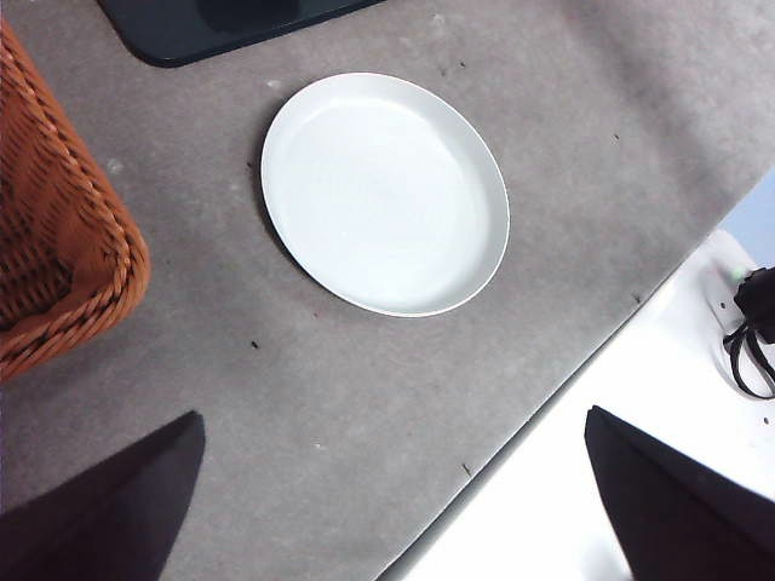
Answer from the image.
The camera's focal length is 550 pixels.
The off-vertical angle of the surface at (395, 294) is 81 degrees.
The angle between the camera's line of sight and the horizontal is 62 degrees.
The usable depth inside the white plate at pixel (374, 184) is 13 millimeters.
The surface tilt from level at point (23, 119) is 66 degrees.
